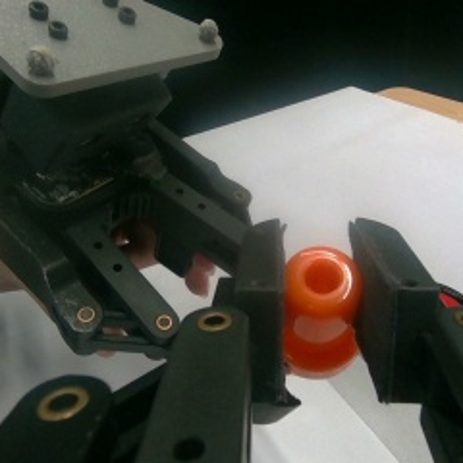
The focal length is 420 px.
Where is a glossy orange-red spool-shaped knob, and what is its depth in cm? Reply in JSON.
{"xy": [323, 296], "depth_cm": 8.3}
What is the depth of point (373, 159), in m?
0.43
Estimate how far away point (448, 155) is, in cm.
42.0
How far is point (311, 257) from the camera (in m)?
0.09
